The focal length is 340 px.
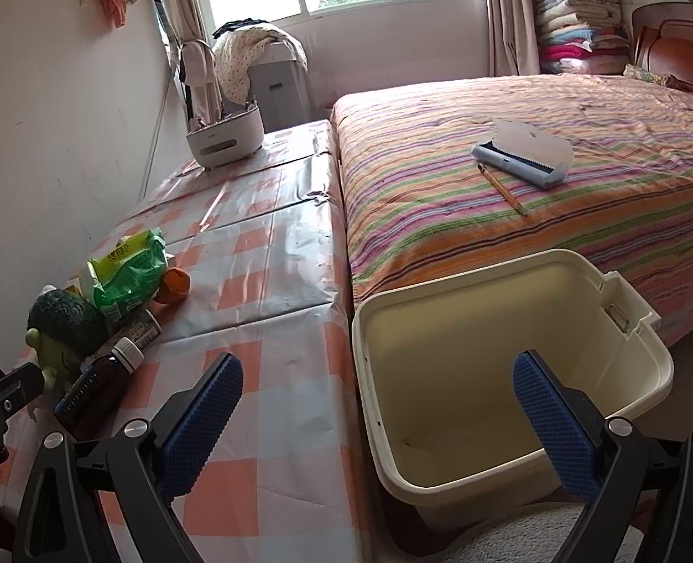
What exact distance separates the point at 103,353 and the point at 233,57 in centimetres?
206.3

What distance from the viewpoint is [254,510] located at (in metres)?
0.167

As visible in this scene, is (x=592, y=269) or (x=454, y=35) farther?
(x=454, y=35)

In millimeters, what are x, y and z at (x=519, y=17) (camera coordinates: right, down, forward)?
(1294, -2042, 1781)

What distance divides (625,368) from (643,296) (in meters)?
0.293

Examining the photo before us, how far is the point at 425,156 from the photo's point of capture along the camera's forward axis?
528mm

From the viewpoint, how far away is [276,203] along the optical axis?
52.8cm

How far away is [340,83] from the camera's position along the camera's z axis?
7.738ft

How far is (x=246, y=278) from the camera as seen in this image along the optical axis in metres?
0.372

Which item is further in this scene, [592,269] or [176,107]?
[176,107]

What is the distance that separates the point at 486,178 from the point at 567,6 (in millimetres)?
2354

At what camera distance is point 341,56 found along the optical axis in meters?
2.232

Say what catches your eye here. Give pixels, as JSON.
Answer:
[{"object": "bin", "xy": [507, 377]}]

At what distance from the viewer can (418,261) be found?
33.9 cm

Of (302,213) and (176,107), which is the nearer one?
(302,213)

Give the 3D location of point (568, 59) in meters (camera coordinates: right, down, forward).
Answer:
(1.553, -1.579, 1.649)

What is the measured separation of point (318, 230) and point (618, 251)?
0.395 m

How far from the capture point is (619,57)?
54.83 inches
